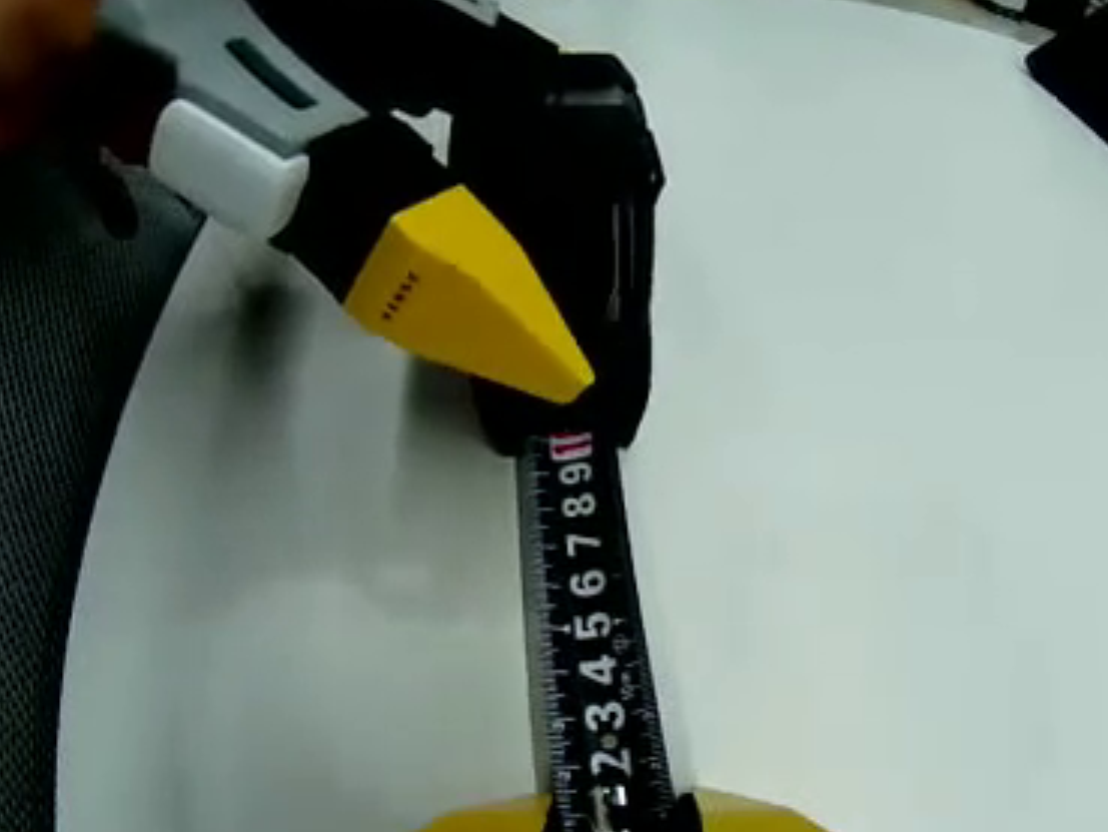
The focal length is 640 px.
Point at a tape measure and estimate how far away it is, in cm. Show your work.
Pixel: (593, 689)
Opposite edges: (530, 657), (643, 644)
Apparent size = sqrt((643 - 530)**2 + (657 - 644)**2) = 114 px
True size ~ 2.5 cm
Distance from the camera = focal length * true size / apparent size = 640 * 2.5 / 114 = 14.0 cm
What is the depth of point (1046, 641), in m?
0.14
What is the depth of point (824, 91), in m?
0.28
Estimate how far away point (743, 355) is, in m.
0.19
